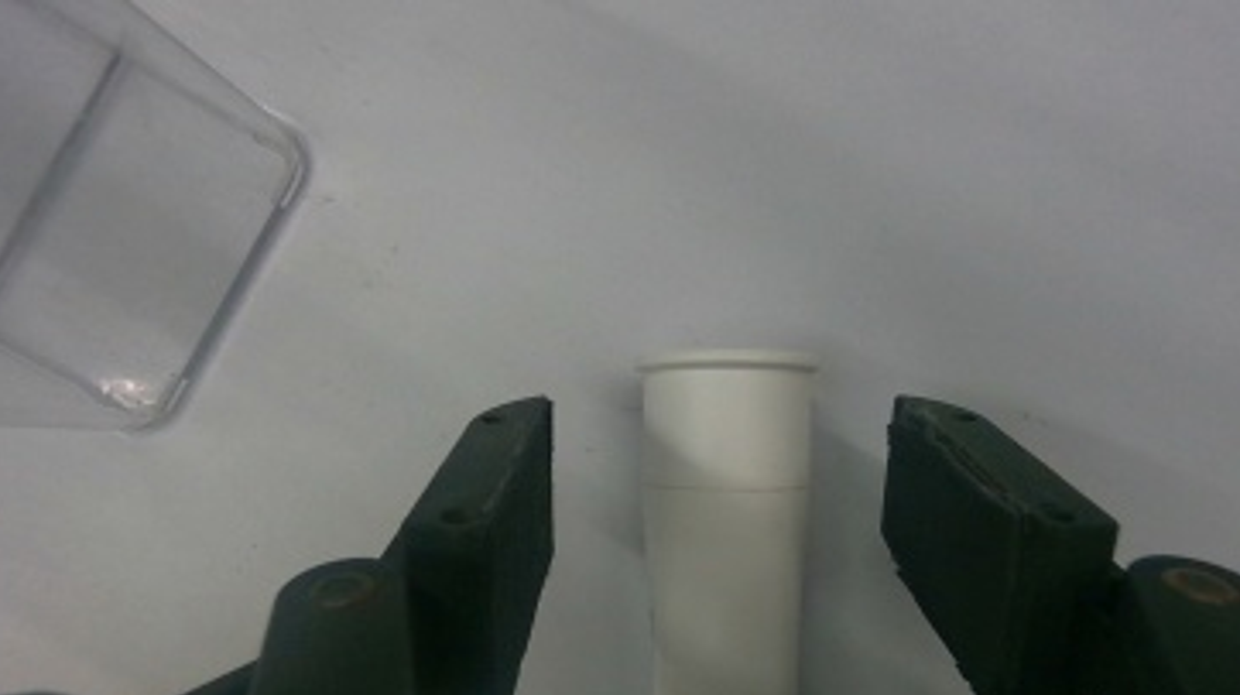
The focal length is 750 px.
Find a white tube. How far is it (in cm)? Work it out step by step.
Pixel: (724, 566)
Edge pixels: (649, 585), (799, 585)
Size in the image = 799 - 649 = 150 px
Physical size ≈ 1.9 cm
Depth = focal length × physical size / size in the image = 750 × 1.9 / 150 = 9.5 cm
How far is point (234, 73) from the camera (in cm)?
13.5
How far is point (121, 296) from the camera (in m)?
0.133
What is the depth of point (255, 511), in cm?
13.0
